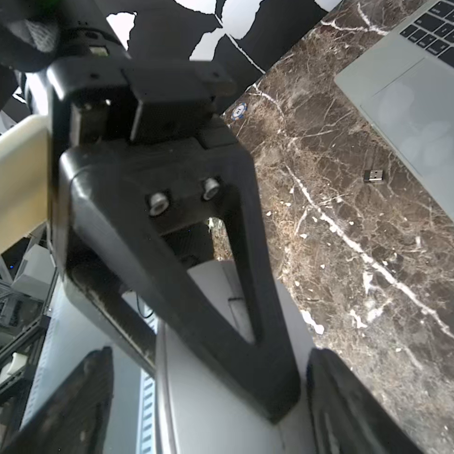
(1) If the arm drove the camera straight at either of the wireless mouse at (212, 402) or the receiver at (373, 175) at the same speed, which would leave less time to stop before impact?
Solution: The wireless mouse
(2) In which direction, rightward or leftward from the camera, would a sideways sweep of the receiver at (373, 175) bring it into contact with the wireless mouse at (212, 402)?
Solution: Leftward
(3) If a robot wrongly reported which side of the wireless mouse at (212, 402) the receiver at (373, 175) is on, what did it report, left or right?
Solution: Left
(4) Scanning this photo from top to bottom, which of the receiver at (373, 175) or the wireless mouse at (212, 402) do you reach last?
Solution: The wireless mouse
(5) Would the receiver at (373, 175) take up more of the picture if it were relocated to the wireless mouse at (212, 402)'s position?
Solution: Yes
